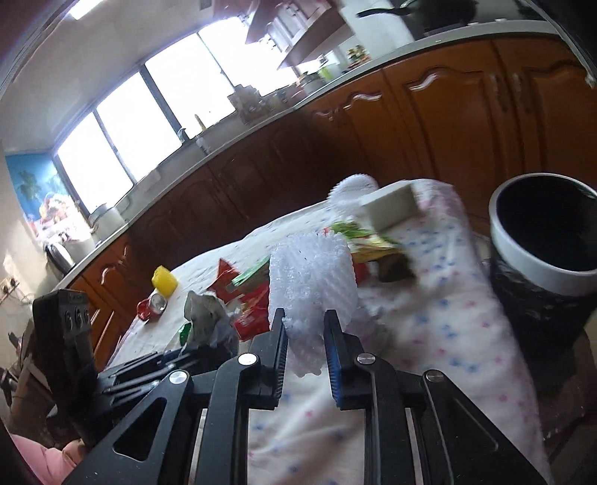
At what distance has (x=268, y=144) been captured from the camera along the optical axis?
1378 mm

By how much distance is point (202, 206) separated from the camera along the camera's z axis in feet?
4.530

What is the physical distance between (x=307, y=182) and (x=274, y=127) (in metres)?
0.455

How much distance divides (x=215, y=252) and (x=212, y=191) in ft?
3.021

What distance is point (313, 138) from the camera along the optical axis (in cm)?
142.5

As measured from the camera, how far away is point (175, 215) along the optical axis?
4.371 feet

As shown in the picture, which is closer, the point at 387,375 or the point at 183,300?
the point at 387,375

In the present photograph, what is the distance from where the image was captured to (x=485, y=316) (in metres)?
0.146

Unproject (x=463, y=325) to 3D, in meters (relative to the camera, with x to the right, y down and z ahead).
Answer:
(0.136, 0.059, 0.154)

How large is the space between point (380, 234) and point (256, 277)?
0.608 feet

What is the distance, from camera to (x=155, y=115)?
58.63 inches

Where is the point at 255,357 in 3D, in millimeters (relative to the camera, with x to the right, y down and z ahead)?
(-17, 36, 76)

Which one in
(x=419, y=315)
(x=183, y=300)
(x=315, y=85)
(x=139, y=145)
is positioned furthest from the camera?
(x=139, y=145)

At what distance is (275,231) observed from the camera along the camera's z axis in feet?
1.649

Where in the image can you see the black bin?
(545, 261)

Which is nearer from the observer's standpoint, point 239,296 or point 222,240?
point 239,296

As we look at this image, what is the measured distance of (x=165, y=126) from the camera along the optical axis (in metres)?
1.570

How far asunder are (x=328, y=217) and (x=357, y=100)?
745 millimetres
